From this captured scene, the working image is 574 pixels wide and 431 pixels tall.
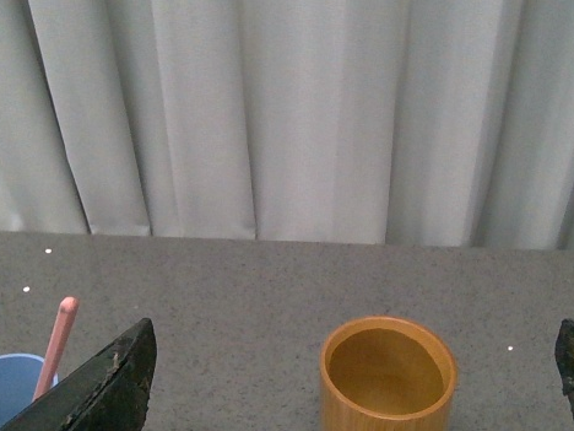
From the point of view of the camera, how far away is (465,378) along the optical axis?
43.9 cm

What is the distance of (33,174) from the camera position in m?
0.623

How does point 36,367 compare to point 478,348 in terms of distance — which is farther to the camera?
point 478,348

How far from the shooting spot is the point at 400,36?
0.525 metres

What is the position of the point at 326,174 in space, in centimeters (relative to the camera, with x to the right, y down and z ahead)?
(4.9, -4.9, 59.6)

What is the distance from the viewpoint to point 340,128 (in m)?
0.561

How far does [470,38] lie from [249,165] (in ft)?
0.962

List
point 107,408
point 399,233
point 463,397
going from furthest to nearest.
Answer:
point 399,233 > point 463,397 > point 107,408

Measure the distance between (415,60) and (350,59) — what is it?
0.085 meters

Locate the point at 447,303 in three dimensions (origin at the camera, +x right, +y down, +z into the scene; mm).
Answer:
(176, 97, 530)

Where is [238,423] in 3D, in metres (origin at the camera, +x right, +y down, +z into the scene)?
(-0.040, 0.173, 0.407)

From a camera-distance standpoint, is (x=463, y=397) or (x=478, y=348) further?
(x=478, y=348)

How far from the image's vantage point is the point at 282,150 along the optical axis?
0.599 m

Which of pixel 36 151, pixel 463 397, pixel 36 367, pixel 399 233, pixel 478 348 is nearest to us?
pixel 36 367

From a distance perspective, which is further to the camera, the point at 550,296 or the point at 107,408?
the point at 550,296

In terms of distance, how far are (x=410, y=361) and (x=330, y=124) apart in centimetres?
31.5

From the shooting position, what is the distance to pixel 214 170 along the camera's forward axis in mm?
594

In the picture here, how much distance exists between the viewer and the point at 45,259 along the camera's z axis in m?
0.614

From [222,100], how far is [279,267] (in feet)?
0.673

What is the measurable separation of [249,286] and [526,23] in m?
0.425

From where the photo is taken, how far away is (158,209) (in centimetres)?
65.0

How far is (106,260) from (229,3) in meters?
0.336

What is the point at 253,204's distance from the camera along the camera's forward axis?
63.7 cm
